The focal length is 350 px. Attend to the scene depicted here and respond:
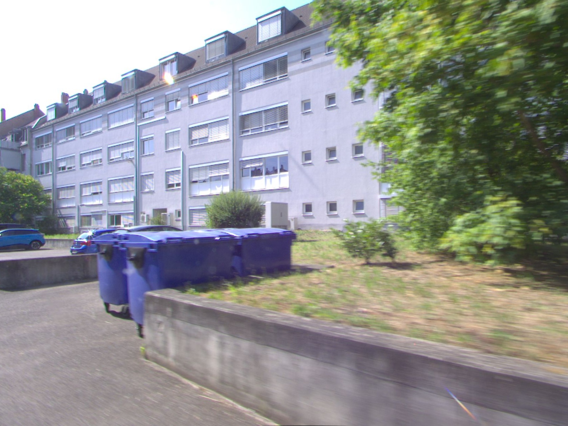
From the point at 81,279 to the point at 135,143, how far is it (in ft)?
81.8

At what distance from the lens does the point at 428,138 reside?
4.18m

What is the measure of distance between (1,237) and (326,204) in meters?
22.1

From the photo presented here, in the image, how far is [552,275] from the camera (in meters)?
4.32

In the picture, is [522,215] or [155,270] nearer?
[522,215]

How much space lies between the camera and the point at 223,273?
4.76 m

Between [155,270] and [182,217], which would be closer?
[155,270]

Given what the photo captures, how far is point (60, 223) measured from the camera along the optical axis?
40.1 m

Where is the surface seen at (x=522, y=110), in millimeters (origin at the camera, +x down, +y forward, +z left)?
(-894, 3049, -2160)

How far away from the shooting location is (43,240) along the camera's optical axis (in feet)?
86.8

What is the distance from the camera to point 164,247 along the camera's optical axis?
4156 mm

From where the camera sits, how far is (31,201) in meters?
36.6

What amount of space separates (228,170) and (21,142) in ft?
115

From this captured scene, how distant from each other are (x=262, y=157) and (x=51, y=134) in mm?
31609

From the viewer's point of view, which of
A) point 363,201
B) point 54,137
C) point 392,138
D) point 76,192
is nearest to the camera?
point 392,138

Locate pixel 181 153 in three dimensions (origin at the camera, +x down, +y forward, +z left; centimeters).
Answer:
(-451, 2831, 805)

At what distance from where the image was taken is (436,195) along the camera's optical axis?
5.83 metres

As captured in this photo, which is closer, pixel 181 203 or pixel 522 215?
pixel 522 215

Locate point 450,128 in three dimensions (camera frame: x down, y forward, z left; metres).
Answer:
(-1.12, 4.71, -2.30)

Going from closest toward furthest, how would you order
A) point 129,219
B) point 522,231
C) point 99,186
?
point 522,231, point 129,219, point 99,186

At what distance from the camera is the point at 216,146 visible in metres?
26.0

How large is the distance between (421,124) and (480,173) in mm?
2007

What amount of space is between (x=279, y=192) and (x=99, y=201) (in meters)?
22.2
